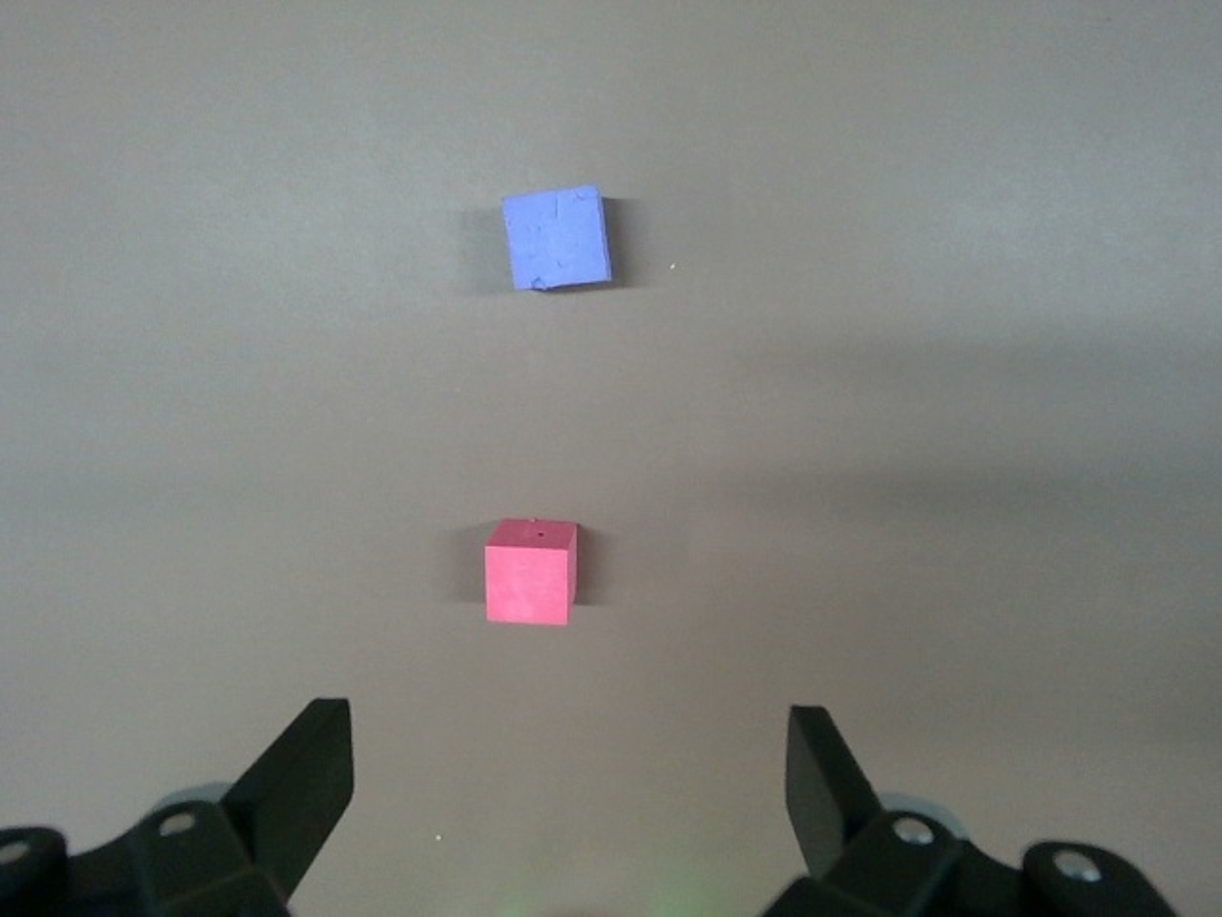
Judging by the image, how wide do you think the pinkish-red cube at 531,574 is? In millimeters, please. 66 millimeters
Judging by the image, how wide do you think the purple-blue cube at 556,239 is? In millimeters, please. 63 millimeters
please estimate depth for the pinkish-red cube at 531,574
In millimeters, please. 530 millimeters
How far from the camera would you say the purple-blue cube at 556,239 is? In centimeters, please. 47.3 centimeters
